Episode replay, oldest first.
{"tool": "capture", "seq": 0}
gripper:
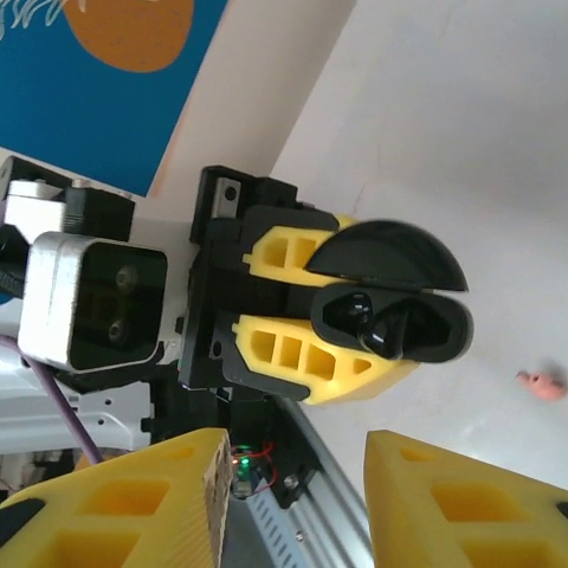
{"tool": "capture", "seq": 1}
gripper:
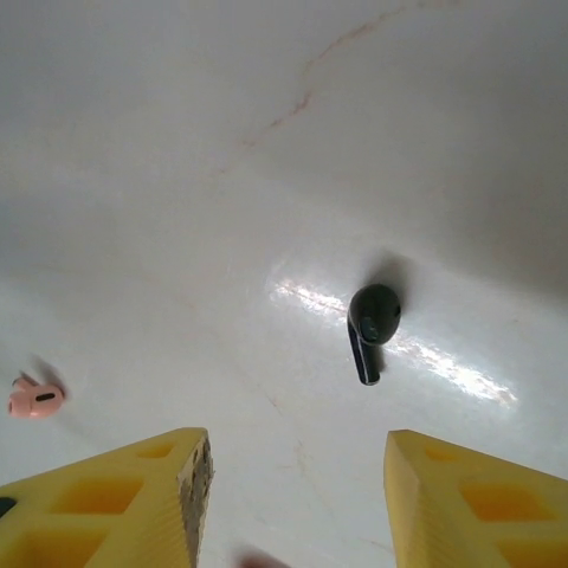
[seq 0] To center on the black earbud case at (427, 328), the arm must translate right.
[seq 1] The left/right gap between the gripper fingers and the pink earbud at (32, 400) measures 120 millimetres left.
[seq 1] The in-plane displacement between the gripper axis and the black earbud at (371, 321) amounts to 18 millimetres right and 13 millimetres up.
